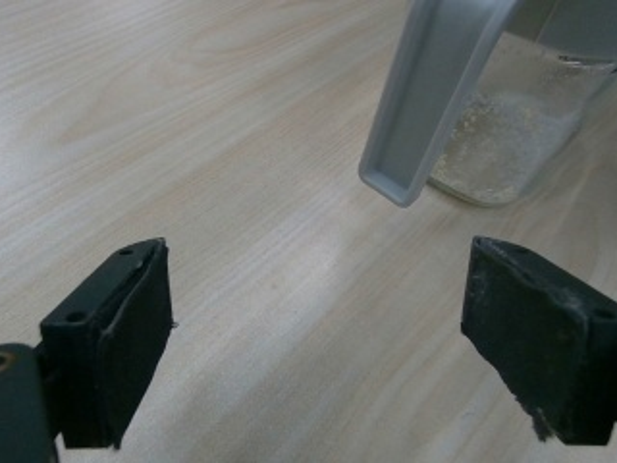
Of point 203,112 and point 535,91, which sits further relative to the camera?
point 203,112

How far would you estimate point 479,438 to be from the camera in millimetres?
123

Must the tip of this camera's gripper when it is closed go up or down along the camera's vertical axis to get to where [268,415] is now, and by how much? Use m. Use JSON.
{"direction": "down", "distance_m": 0.046}

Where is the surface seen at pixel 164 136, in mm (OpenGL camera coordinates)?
(-63, 42, -181)

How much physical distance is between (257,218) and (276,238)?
0.037 feet

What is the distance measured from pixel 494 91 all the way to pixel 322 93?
93 millimetres

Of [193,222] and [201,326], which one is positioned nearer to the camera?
[201,326]

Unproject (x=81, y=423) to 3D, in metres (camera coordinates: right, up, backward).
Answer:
(-0.036, -0.031, -0.065)

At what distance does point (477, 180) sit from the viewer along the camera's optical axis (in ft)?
0.54

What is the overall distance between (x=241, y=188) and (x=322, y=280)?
0.05 m

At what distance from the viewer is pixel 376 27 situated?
0.25 meters

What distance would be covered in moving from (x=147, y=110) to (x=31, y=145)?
51 millimetres

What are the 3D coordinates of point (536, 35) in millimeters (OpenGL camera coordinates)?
(62, 54, -118)

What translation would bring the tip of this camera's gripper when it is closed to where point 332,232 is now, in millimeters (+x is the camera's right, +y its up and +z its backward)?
(6, 7, -46)

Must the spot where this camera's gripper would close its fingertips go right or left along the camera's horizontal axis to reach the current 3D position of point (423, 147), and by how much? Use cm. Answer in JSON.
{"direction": "right", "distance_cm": 3.1}

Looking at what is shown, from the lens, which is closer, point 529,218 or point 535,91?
point 535,91

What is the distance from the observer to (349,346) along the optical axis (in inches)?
5.32

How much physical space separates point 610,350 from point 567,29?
0.09 meters

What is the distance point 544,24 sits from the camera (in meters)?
0.12

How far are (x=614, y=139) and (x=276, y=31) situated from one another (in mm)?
182

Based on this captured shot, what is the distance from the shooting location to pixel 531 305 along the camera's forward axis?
2.95 inches

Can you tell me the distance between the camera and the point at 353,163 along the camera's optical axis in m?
0.18

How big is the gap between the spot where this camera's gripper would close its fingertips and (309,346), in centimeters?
3.5

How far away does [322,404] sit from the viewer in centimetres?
12.4

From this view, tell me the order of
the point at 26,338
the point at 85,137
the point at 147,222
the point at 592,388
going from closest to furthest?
1. the point at 592,388
2. the point at 26,338
3. the point at 147,222
4. the point at 85,137

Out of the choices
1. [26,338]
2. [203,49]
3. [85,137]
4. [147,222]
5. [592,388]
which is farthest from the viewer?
[203,49]

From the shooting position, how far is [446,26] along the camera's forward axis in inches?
4.21
